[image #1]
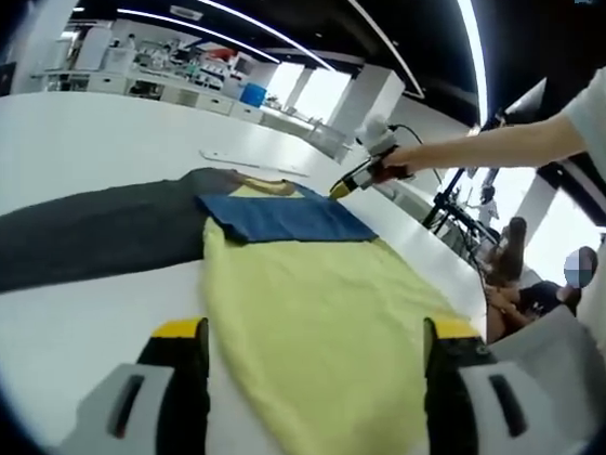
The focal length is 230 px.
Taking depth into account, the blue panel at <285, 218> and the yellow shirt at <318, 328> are 17.7 cm apart.
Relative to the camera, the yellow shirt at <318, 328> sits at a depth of 18.7 cm.
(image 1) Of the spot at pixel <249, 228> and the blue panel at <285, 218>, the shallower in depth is the spot at pixel <249, 228>.
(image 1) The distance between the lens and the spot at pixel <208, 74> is 439.2 cm.
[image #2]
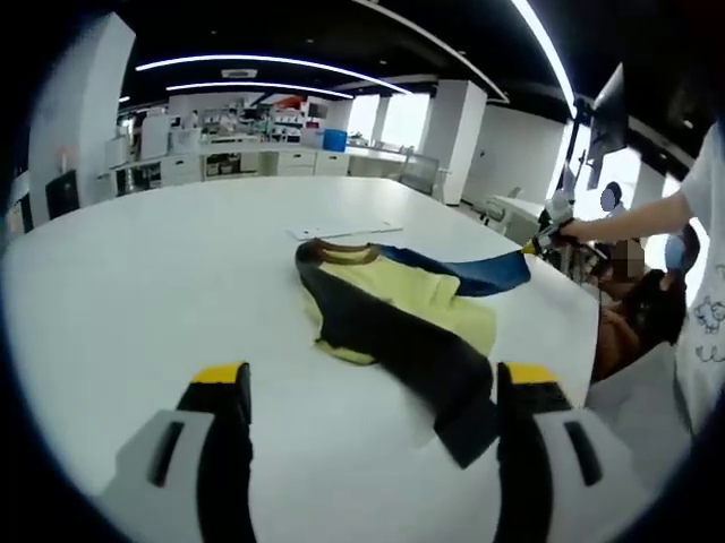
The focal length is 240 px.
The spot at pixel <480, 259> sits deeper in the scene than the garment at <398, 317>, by 32.0 cm.
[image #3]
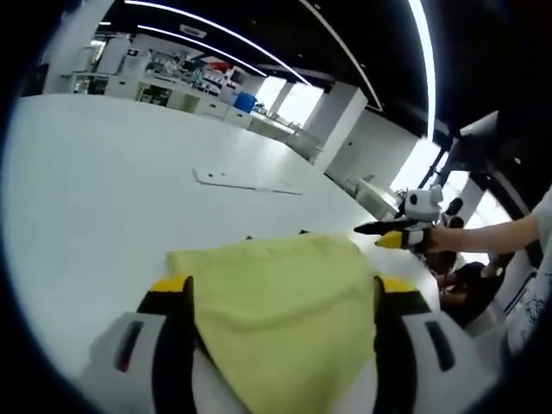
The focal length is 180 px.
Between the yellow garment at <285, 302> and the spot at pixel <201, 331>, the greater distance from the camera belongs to the yellow garment at <285, 302>.
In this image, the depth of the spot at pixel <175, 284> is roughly 8.8 cm.
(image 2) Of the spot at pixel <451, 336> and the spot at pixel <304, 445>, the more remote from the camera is the spot at pixel <451, 336>.
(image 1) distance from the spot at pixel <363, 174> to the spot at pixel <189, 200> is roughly 33.6 cm
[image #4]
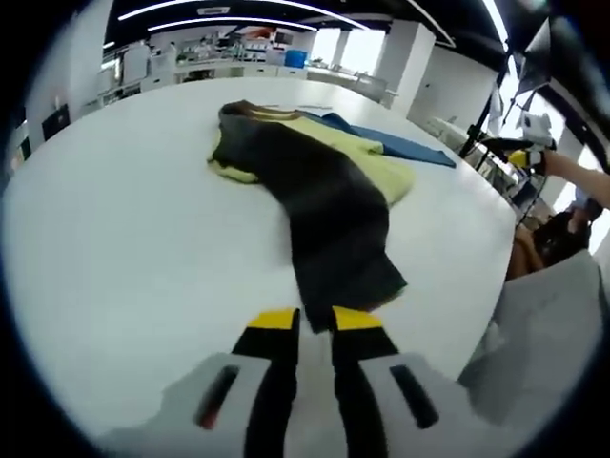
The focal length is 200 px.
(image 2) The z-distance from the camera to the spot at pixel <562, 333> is 36.1 cm.
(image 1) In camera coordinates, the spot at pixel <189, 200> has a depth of 25.8 cm.
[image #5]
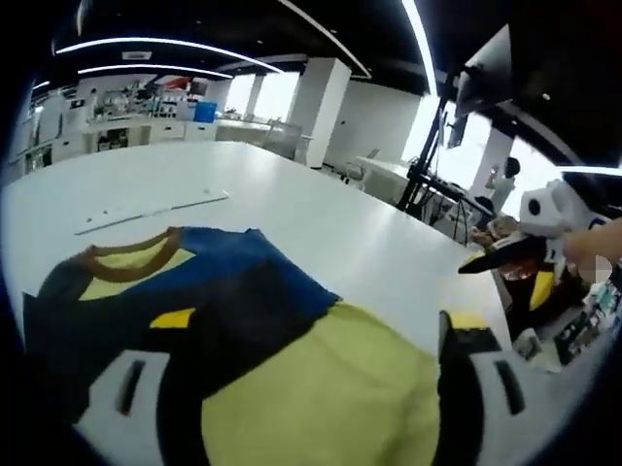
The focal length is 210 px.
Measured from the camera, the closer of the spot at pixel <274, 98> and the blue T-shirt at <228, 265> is the blue T-shirt at <228, 265>.
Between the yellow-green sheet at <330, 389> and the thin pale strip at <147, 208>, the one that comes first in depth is the yellow-green sheet.
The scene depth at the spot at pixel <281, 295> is 19.4 cm.
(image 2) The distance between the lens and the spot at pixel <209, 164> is 348.5 cm.
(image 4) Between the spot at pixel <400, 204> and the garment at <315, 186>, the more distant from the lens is the spot at pixel <400, 204>.
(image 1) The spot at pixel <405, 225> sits 64.9 cm from the camera.
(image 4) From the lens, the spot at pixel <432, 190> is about 30.3 cm away.
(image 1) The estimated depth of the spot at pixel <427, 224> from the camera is 98.6 cm.
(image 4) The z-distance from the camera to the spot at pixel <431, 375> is 4.8 cm.
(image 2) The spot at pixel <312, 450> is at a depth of 15.7 cm.
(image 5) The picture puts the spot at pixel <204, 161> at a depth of 52.3 cm.
